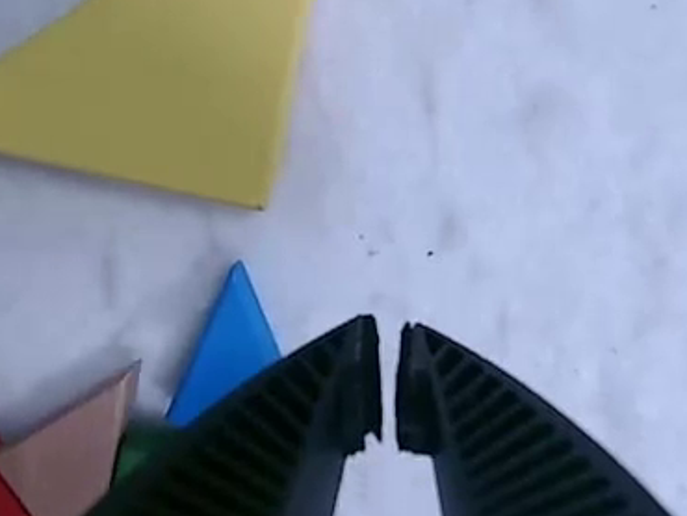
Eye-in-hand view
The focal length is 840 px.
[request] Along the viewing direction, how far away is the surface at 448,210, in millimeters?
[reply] Its depth is about 165 mm.
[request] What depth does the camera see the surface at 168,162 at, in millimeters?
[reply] The surface at 168,162 sits about 160 mm away.
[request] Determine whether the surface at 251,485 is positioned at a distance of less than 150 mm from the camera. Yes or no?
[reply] yes
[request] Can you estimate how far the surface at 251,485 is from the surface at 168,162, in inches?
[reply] Straight line: 3.2 in.
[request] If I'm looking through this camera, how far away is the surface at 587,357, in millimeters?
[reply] Its depth is about 169 mm.
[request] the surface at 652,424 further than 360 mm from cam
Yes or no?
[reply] no
